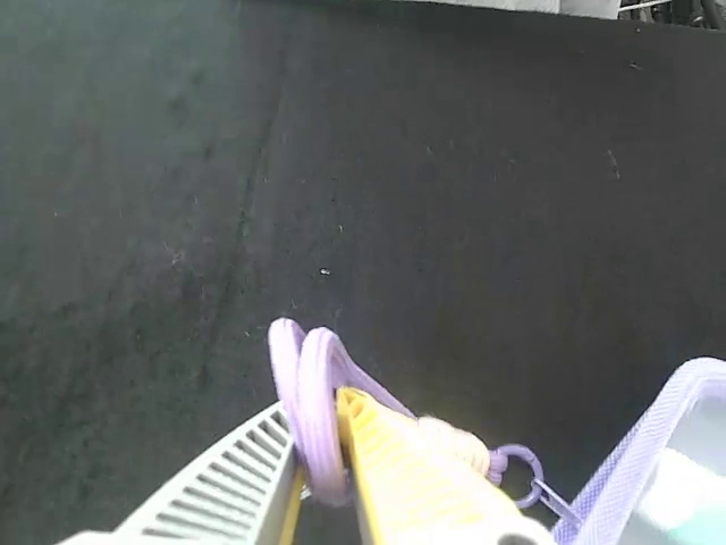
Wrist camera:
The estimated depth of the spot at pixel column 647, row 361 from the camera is 236 mm.
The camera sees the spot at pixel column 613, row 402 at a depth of 228 mm.
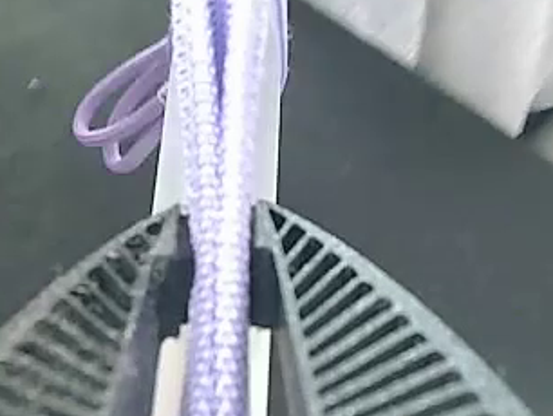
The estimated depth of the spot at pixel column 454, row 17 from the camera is 482 mm.
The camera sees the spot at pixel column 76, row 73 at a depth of 430 mm.
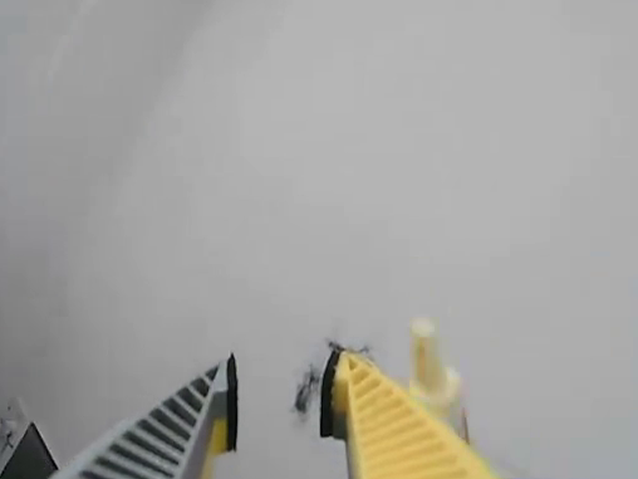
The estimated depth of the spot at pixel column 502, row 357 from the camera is 721 mm.
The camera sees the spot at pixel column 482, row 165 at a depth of 813 mm.
